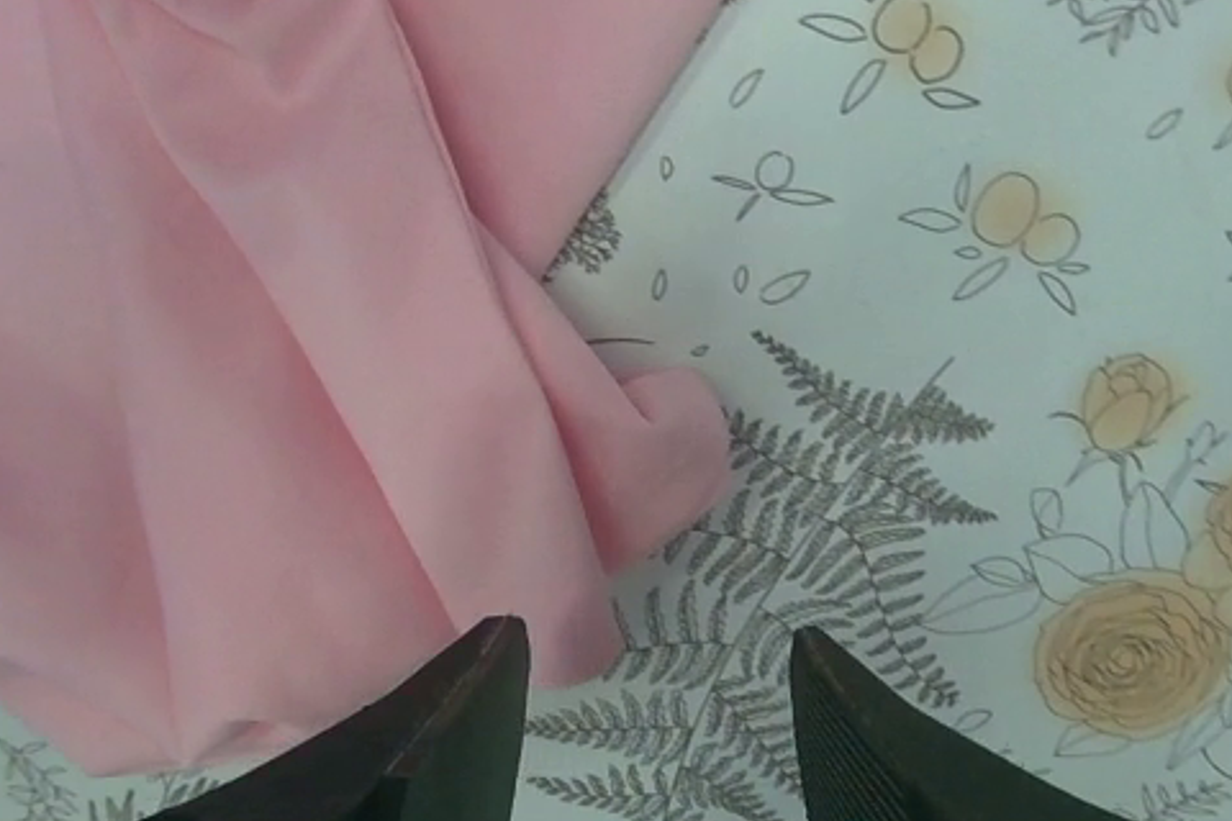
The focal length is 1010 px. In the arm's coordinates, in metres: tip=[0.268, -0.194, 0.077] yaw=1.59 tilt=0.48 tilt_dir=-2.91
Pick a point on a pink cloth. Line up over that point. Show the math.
Pink cloth: pixel (232, 419)
Spot straight below the gripper: (677, 533)
Offset right in the picture ≈ -0.083 m
Offset up in the picture ≈ 0.020 m
Picture right, in the arm's axes = (cos(yaw), sin(yaw)) = (cos(1.59), sin(1.59)) = (-0.019, 1.000)
Picture up, in the arm's axes = (-sin(yaw), cos(yaw)) = (-1.000, -0.019)
Move = offset right · picture right + offset up · picture up = -0.083 · (-0.019, 1.000) + 0.020 · (-1.000, -0.019) = (-0.018, -0.083) m
New position = tip + move = (0.268, -0.194) + (-0.018, -0.083) = (0.250, -0.277) m
Distance to move = √((-0.018)² + (-0.083)²) = 0.085 m
Lined up before the move (within 0.02 m)? 0.085 ≥ 0.02, so no
